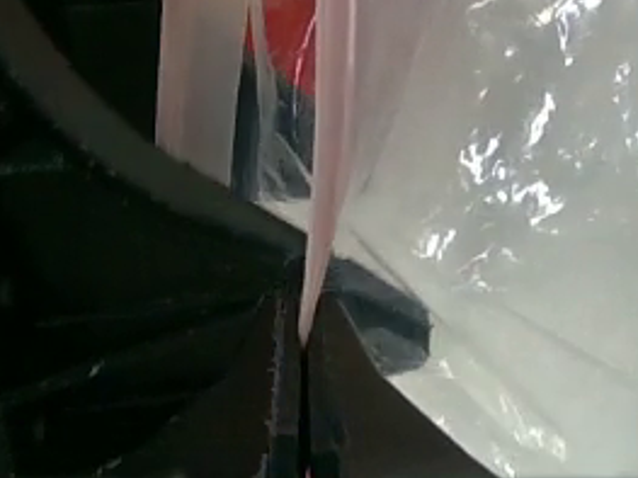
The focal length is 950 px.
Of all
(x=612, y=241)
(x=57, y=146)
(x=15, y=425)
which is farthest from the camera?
(x=612, y=241)

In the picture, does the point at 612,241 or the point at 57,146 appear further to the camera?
the point at 612,241

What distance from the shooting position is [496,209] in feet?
1.17

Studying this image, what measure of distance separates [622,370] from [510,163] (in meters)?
0.08

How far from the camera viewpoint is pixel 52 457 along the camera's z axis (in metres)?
0.16

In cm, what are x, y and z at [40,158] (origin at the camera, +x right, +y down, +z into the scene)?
(-4.1, -1.2, 13.7)

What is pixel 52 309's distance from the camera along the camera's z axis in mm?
156

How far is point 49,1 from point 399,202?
0.651 feet

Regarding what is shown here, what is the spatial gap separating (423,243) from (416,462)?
283 mm

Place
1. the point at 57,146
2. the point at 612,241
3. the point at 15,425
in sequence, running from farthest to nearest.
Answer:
1. the point at 612,241
2. the point at 15,425
3. the point at 57,146

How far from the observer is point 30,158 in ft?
0.45

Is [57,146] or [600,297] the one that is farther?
[600,297]

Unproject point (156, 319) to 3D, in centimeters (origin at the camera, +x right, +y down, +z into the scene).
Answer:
(-2.7, 1.3, 15.9)

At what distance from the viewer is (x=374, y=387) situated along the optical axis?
0.10 m

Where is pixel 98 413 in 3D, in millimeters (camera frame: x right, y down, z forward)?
(-37, 29, 162)

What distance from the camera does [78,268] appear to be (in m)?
0.15

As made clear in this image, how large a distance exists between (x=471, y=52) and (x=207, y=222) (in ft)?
0.75

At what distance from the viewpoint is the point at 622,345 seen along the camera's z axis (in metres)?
0.34

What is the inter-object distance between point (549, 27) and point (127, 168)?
24.0 centimetres

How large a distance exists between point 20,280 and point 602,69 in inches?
9.62

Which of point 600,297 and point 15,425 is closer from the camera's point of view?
point 15,425

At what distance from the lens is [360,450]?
88 mm

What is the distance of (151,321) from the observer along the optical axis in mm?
159
